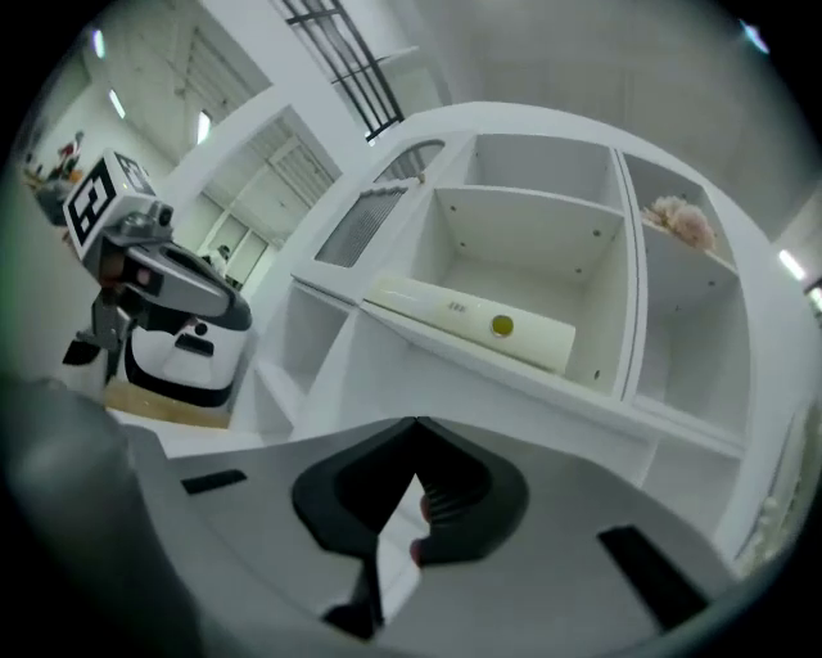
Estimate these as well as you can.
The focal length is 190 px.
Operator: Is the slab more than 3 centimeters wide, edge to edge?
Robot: yes
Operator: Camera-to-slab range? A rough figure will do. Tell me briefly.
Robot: It's about 23 centimeters away.
